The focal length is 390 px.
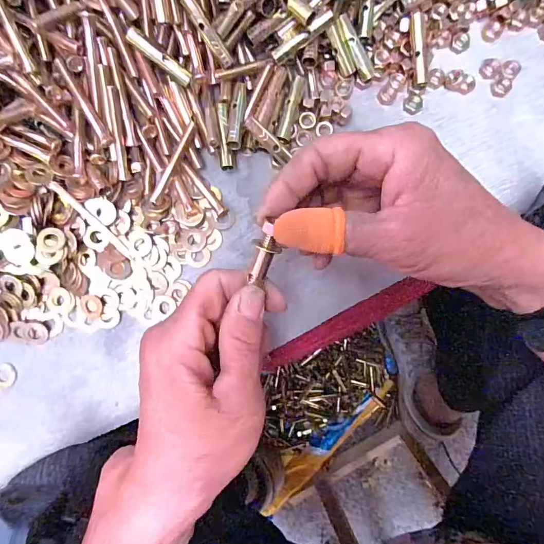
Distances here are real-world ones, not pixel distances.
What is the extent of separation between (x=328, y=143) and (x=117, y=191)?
149mm

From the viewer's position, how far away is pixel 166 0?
225mm

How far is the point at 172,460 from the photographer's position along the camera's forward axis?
0.565 feet

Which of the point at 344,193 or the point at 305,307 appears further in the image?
the point at 305,307

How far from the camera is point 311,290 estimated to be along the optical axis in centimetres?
26.5

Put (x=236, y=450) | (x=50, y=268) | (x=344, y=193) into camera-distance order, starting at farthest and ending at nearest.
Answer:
(x=50, y=268)
(x=344, y=193)
(x=236, y=450)

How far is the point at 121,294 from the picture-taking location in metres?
0.261

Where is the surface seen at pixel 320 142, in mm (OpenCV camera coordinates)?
(23, -63, 188)

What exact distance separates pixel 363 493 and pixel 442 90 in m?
0.659

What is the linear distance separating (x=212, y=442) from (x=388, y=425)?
0.583 metres

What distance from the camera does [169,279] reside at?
0.858 feet

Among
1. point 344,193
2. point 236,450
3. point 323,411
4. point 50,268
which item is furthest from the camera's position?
point 323,411

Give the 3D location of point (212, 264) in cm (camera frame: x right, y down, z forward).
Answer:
(-4.1, -0.5, 26.4)

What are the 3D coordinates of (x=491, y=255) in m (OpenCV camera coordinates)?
(0.099, -0.007, 0.176)

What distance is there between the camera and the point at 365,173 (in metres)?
0.188

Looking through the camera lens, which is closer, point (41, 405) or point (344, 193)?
point (344, 193)

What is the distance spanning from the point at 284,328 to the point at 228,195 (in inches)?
3.92

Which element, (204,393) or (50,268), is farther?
(50,268)

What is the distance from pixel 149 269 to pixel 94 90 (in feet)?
0.386

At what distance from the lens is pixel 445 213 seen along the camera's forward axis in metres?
0.174

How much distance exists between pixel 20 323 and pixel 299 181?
0.685 ft

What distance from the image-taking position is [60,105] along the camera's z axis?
0.247 metres

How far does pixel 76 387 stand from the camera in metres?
0.258
